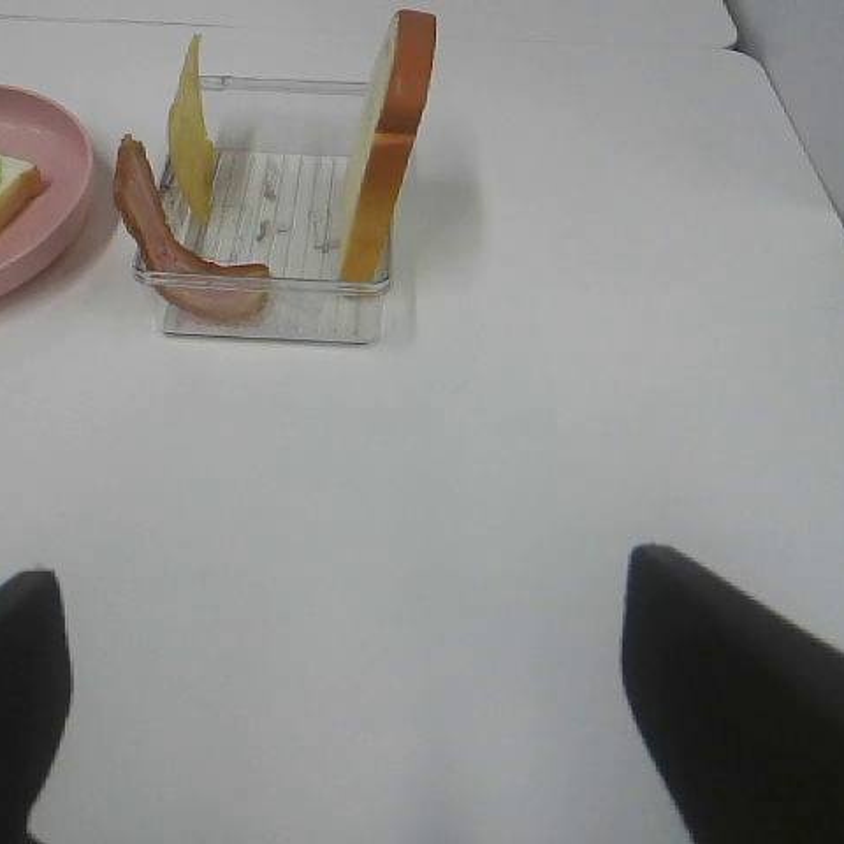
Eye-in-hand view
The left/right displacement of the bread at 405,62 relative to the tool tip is 4.2 cm right.
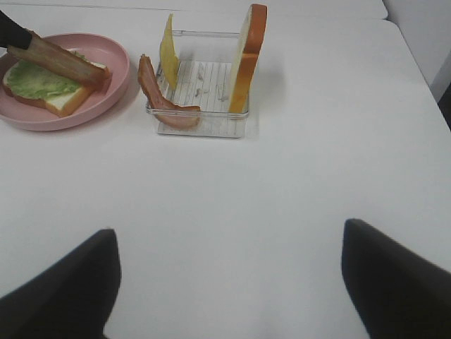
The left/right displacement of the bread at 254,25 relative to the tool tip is 4.2 cm right.
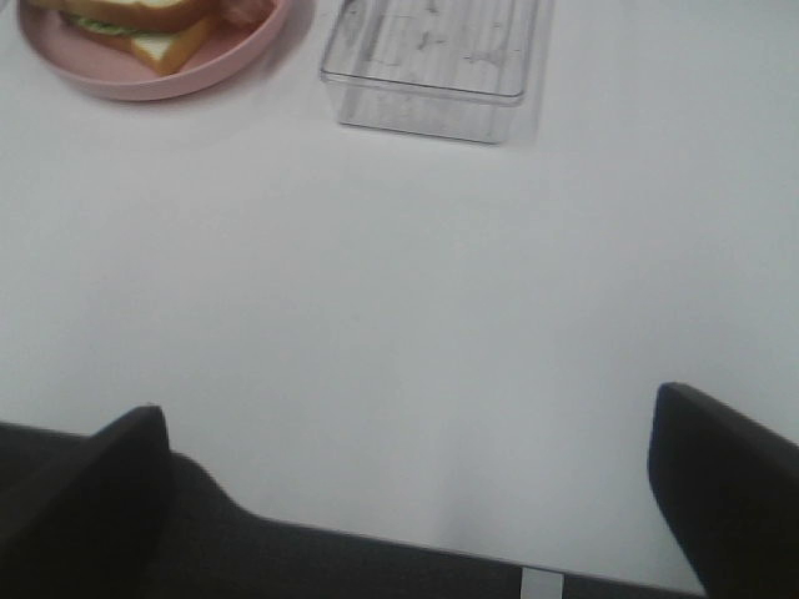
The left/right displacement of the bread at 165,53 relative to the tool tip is 15.8 cm left.
